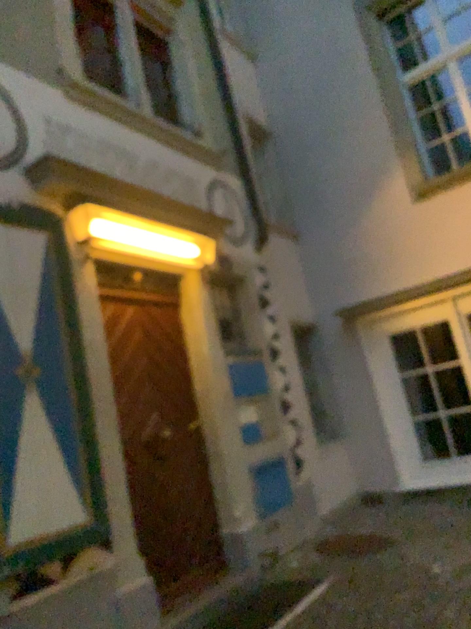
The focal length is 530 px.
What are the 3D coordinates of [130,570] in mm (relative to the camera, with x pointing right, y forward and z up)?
(-632, 3215, -1587)

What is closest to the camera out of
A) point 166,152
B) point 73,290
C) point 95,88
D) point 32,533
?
point 32,533

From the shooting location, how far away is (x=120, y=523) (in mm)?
3217

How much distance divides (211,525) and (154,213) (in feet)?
8.14

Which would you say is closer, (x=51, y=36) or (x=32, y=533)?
(x=32, y=533)

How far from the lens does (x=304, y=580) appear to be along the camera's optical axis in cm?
373

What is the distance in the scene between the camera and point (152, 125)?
477cm

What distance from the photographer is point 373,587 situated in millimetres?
3484

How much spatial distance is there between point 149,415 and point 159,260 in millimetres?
1215

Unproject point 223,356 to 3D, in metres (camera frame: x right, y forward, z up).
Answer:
(-0.10, 4.63, -0.42)

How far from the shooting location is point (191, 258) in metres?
4.62

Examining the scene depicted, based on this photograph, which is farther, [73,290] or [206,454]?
[206,454]

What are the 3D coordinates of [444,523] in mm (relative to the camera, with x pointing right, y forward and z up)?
(1824, 4617, -1873)

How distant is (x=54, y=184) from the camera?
335cm

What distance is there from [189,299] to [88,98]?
1.77 metres

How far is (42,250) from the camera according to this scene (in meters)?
3.17

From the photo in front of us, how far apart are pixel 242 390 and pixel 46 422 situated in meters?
2.22

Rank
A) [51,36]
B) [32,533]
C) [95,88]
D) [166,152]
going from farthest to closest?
[166,152]
[95,88]
[51,36]
[32,533]

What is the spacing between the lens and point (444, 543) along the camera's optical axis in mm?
4164

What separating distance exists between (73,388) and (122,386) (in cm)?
72

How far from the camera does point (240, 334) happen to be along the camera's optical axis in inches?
196

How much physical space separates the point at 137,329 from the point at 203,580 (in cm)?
190

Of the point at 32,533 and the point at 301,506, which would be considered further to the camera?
the point at 301,506
